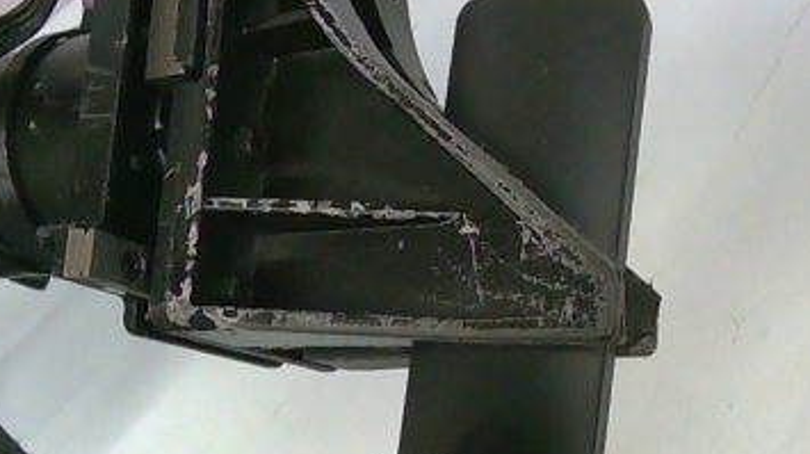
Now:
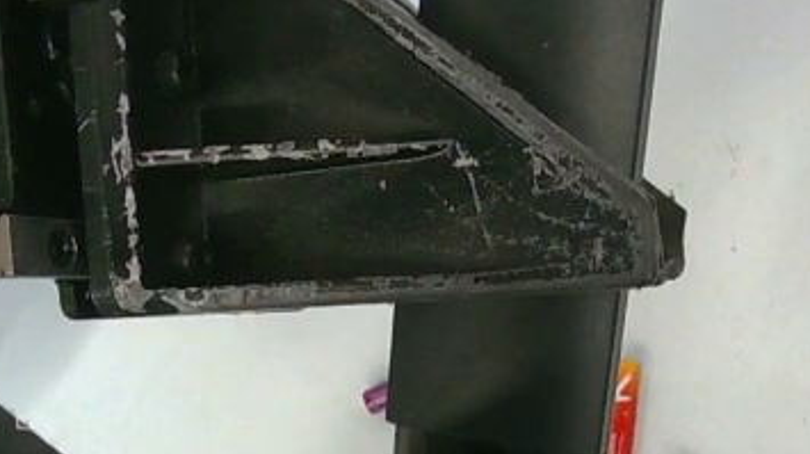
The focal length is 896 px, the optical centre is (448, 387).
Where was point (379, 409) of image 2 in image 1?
out of view
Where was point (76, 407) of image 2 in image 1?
out of view
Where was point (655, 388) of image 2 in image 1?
out of view
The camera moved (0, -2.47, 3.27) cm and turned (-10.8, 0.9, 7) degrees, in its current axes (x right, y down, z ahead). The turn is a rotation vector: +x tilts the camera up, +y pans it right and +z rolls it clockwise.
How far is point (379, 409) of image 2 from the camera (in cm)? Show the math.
Match in image 1: out of view, so can't triangulate
Depth ≈ 36.0 cm
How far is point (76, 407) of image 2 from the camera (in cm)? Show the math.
Match in image 1: out of view, so can't triangulate
Depth ≈ 40.1 cm
